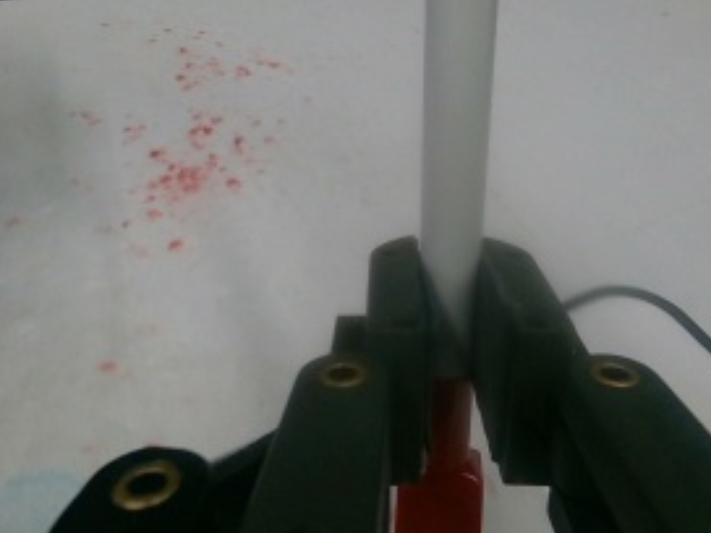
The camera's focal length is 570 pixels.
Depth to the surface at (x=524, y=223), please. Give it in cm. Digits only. 18.2
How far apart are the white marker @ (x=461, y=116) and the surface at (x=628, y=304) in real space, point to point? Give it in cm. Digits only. 9.9
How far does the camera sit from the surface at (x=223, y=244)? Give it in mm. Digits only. 183
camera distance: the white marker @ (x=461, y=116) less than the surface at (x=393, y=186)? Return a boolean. true
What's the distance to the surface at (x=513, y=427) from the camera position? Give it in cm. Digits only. 7.7
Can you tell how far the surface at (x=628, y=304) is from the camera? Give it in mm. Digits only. 155
